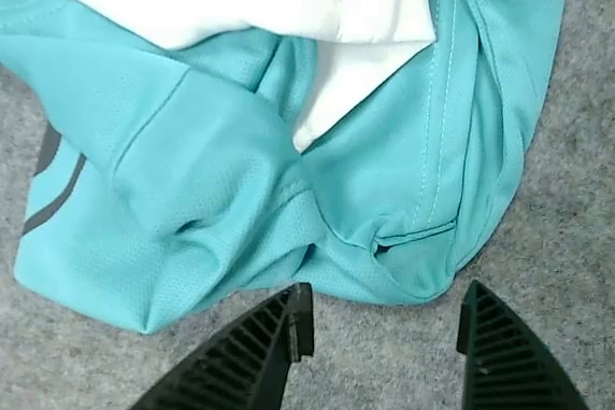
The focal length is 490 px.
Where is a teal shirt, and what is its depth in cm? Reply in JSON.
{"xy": [270, 181], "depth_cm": 14.9}
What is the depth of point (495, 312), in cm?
11.5
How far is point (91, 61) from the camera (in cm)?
15.2
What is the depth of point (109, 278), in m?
0.160
